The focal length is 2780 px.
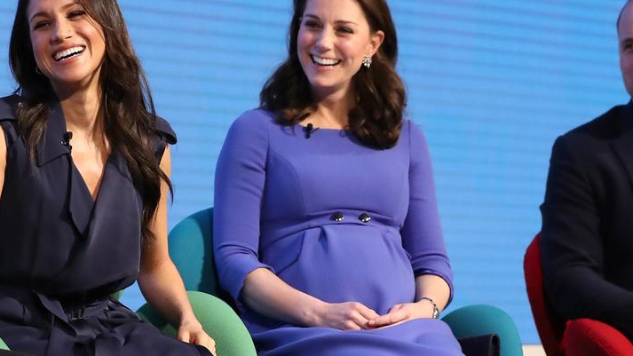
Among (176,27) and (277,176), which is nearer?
(277,176)

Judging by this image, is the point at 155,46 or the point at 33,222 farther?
the point at 155,46

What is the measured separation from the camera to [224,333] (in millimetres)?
6572

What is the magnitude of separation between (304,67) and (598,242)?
1.02 meters

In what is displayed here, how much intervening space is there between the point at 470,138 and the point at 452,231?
0.36m

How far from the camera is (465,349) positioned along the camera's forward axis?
7209 mm

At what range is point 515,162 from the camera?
10.6 m

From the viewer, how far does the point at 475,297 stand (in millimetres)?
10272

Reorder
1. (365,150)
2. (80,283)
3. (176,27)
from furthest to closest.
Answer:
(176,27)
(365,150)
(80,283)

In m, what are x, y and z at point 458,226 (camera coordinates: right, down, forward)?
(0.52, 0.18, 10.24)

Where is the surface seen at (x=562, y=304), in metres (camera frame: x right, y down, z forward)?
(0.67, 0.35, 7.67)

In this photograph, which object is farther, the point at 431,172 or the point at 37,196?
the point at 431,172

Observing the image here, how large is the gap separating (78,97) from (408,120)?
148 centimetres

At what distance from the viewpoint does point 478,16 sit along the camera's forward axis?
33.9ft

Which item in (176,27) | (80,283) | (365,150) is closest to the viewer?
(80,283)

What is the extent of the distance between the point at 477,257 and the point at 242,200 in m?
3.18

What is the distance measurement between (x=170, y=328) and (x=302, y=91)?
3.79 feet

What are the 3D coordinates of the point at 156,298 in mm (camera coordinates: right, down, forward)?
(-387, 293, 6742)

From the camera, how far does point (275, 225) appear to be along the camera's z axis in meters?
7.42

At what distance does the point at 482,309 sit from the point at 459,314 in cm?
13

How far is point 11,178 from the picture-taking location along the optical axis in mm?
6328

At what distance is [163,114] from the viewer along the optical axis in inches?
345

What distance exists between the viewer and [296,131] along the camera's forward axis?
24.6 feet
